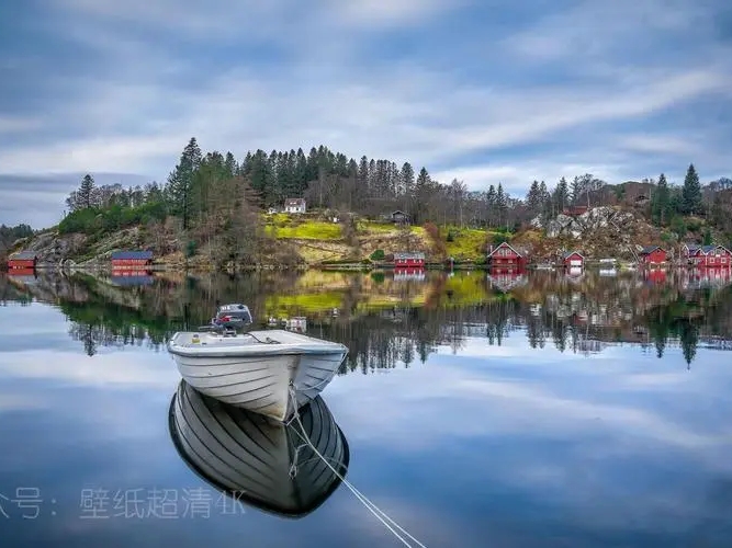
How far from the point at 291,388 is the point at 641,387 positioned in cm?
1280

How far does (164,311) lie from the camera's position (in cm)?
4748

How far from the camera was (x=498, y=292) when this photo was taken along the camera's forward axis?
66685 millimetres

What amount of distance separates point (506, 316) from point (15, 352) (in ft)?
94.8

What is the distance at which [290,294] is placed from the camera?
2419 inches

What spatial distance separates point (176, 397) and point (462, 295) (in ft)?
144

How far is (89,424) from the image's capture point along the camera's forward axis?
18.3m

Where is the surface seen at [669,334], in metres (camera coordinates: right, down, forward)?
(16.22, 3.26, 34.45)

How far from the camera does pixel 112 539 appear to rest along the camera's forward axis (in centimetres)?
1109

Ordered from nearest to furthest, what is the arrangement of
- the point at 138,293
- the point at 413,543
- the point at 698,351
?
the point at 413,543
the point at 698,351
the point at 138,293

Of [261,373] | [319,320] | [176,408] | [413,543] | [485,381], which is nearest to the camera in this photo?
[413,543]

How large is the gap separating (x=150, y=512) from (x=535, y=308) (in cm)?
4077

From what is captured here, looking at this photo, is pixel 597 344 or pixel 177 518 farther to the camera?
pixel 597 344

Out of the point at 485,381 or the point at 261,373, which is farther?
the point at 485,381

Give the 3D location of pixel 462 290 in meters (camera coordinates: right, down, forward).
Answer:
(10.08, 1.78, 68.06)

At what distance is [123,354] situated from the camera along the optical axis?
97.1 feet

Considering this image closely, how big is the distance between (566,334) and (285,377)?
23.0m

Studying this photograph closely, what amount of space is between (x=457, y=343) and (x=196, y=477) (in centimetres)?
1996

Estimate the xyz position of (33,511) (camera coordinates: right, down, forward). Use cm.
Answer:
(-614, 439, 1234)

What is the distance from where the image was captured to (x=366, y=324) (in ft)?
125

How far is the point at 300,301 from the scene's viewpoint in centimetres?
5319

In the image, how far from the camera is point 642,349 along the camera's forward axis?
30233 millimetres
